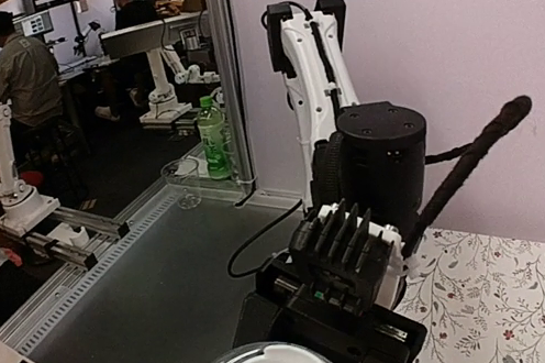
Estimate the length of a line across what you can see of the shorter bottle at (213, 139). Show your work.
True span ≈ 21.0 cm
Edges: (206, 96), (220, 179)
Apparent span = √((220 − 206)² + (179 − 96)²) = 84 px
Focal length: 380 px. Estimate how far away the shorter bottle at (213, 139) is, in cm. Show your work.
Depth = focal length × true span ÷ apparent span = 380 × 21.0 ÷ 84 = 95.0 cm
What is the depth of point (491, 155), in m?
0.608
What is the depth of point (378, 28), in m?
0.578
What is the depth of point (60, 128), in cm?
288.9
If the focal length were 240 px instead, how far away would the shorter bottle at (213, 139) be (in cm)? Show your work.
Depth = focal length × true span ÷ apparent span = 240 × 21.0 ÷ 84 = 60.0 cm
